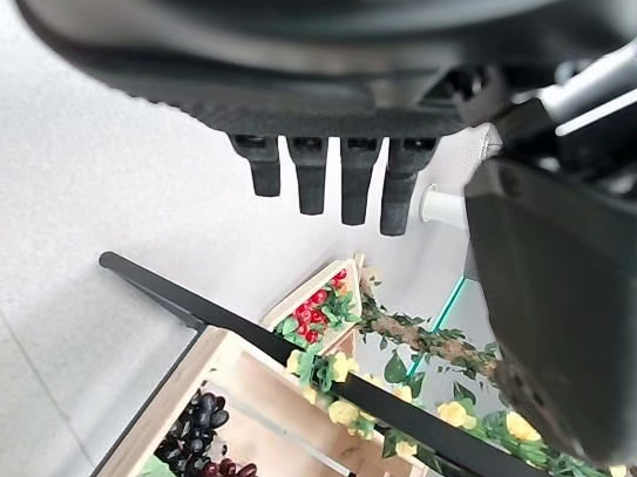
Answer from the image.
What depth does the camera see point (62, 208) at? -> 609 mm.
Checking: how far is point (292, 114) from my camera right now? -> 81 mm.
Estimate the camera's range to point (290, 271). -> 1158 mm.
